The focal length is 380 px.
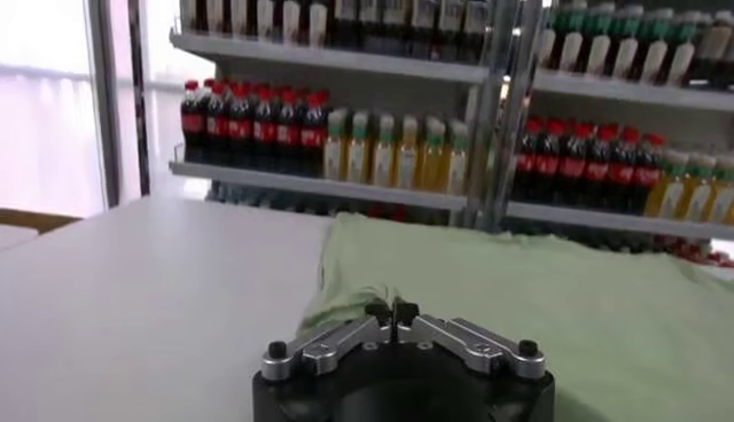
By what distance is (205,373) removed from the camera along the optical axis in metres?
0.266

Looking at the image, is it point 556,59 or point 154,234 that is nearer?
point 154,234

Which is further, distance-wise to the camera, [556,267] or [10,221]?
[10,221]

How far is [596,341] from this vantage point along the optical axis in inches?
13.97

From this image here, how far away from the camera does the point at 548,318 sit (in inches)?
15.15

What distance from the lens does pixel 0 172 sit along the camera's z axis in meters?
1.918

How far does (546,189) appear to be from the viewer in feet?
3.644

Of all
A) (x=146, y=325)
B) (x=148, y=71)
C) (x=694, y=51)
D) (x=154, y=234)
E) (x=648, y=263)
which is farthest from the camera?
(x=148, y=71)

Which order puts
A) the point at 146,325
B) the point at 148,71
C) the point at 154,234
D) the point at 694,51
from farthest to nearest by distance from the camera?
the point at 148,71 > the point at 694,51 > the point at 154,234 > the point at 146,325

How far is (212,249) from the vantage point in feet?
1.463

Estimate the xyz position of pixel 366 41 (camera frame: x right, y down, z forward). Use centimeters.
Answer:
(-0.2, -49.0, 105.6)

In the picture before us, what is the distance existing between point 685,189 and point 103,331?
1.377m

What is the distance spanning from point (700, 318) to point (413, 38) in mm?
911

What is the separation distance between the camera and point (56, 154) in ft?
6.160

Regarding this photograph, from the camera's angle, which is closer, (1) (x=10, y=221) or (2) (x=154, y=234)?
(2) (x=154, y=234)

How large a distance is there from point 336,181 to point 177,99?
41.76 inches

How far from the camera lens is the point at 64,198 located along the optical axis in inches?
76.71

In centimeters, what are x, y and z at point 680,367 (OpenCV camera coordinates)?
(27.6, 13.2, 33.0)

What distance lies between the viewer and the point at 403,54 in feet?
3.478

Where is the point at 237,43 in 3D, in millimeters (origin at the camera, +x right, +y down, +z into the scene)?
(-357, -480, 1040)

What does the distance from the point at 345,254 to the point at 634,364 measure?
0.306 metres

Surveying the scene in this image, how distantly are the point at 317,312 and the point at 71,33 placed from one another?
6.860 ft

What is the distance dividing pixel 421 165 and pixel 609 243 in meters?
0.744
